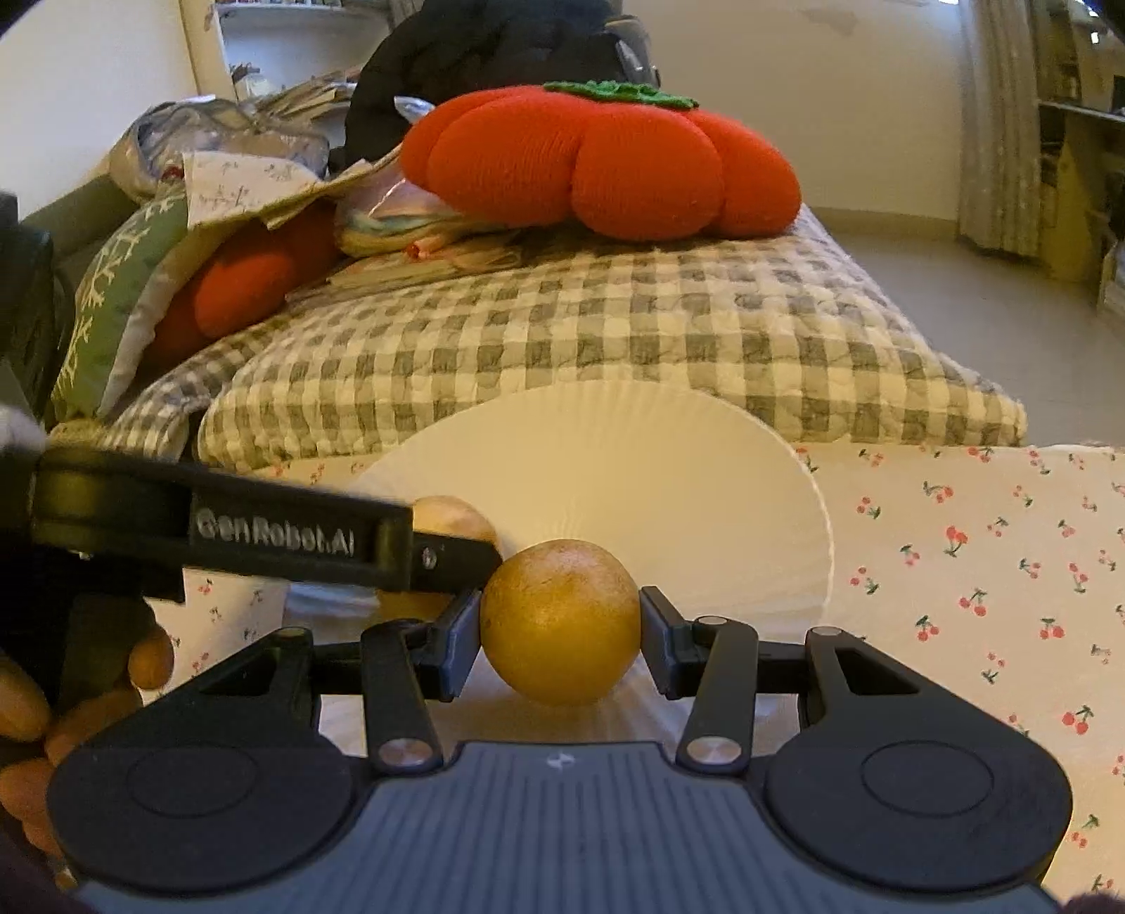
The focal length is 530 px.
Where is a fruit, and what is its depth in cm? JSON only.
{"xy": [561, 623], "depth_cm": 12.1}
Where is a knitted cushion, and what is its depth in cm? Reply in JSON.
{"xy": [605, 159], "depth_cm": 31.4}
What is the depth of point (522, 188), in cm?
33.2
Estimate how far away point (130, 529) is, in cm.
6.8
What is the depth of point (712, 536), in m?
0.195
